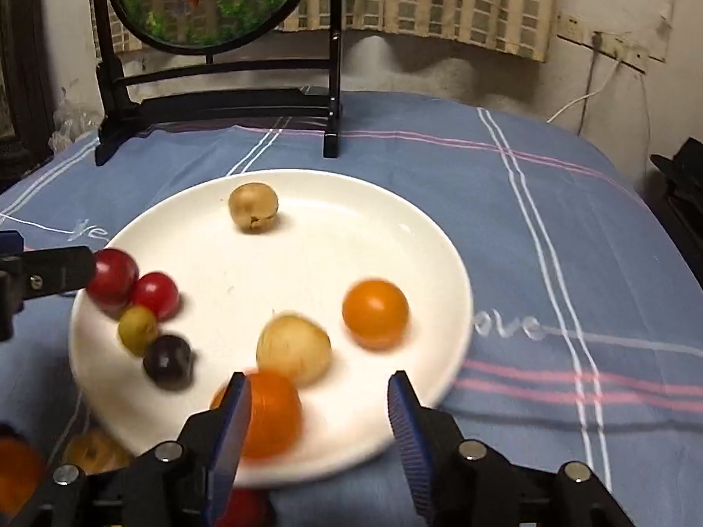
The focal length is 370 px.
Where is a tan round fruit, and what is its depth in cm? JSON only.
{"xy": [292, 345], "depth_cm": 17.6}
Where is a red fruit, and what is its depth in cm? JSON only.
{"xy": [117, 272], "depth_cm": 20.2}
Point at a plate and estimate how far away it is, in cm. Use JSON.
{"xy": [342, 231], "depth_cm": 28.5}
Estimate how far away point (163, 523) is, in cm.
5.3
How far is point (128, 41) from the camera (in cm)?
85.5
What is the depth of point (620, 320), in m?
0.212
